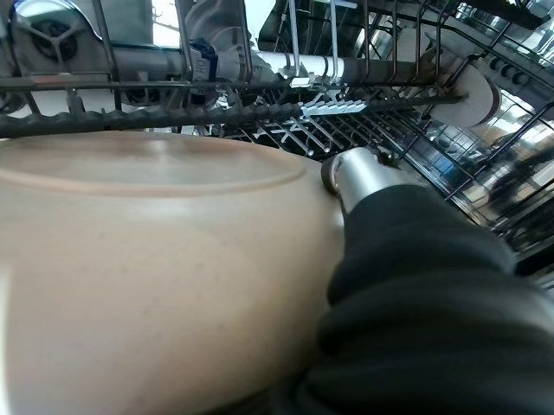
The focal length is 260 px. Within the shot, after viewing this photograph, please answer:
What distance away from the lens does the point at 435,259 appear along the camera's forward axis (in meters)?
0.05

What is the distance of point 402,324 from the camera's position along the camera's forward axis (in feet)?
0.15

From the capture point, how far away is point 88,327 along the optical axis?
5.6cm

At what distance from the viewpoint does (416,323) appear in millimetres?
44

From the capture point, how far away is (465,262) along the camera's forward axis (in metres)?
0.05

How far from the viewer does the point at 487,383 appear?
38mm

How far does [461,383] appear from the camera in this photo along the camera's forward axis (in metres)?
0.04

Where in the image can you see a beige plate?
(148, 260)
